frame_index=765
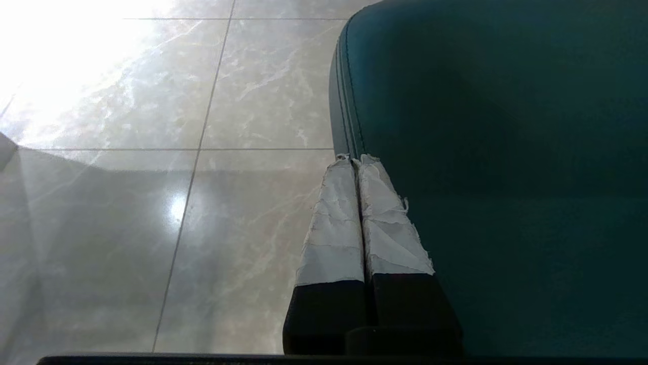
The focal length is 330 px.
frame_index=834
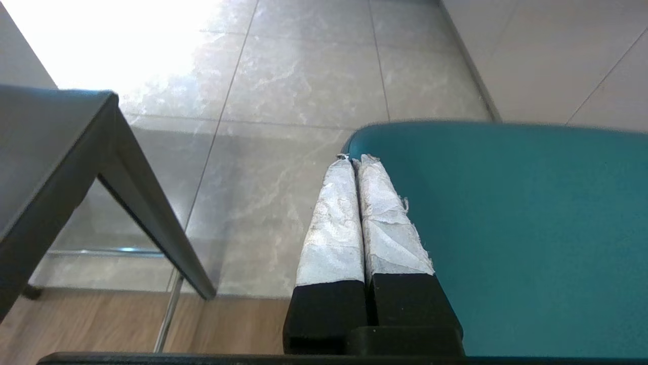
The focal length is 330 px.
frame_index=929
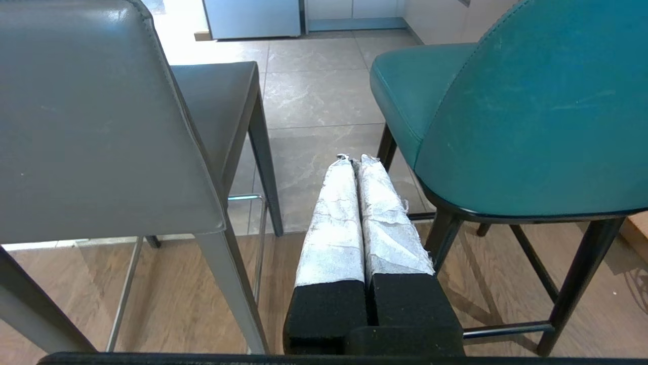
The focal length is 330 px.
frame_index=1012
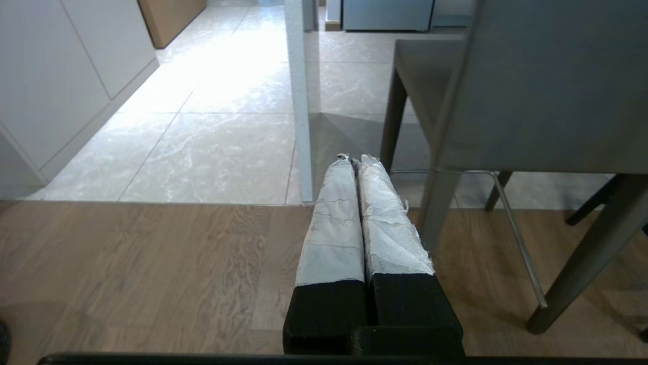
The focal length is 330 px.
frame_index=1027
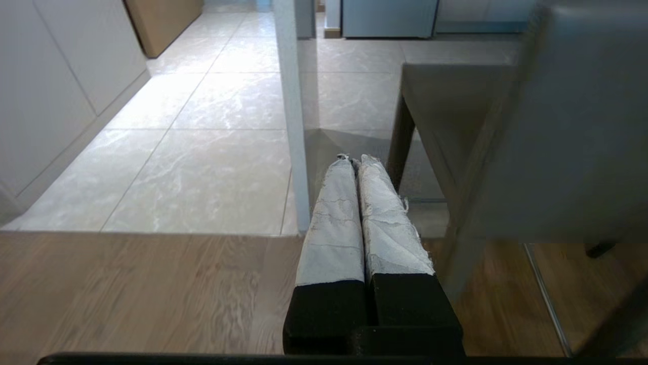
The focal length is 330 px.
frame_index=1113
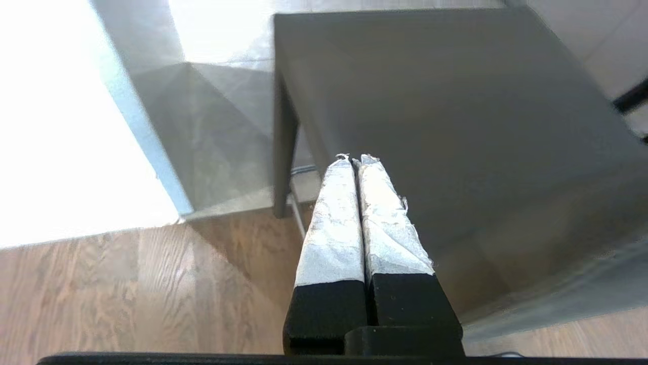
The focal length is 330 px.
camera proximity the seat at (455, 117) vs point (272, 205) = seat at (455, 117)
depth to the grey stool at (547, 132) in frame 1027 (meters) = 0.29
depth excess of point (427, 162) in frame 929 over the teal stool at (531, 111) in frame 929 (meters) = 0.14
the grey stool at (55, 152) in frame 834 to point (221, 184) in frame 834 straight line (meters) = 0.72
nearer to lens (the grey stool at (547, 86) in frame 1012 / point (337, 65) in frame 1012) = grey stool at (547, 86) in frame 1012
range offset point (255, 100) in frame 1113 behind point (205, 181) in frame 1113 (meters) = 0.19
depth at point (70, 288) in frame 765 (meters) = 0.73
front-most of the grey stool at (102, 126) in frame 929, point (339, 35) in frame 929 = grey stool at (102, 126) in frame 929
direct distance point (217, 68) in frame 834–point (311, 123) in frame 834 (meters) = 0.49
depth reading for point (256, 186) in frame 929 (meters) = 1.25
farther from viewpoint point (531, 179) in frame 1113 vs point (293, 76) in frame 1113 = point (293, 76) in frame 1113
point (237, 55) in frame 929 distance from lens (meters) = 2.15
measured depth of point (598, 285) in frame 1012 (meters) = 0.96
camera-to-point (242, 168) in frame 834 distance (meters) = 1.04
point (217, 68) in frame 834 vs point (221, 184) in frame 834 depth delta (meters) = 0.35
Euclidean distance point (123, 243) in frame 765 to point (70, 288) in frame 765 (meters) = 0.14
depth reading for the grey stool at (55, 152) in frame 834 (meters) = 0.28
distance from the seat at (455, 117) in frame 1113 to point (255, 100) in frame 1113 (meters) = 0.88
